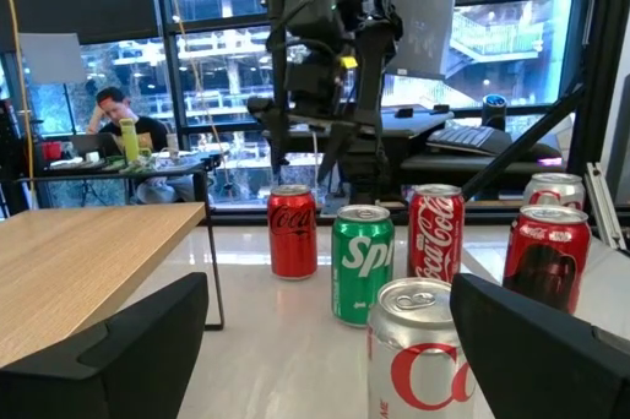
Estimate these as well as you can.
Estimate the straight-line distance from the gripper tips to the red cola can seen at (550, 232). Roughly 0.333 m.
my fingertips and the green can seen at (363, 234): how far apart? Roughly 0.286 m.
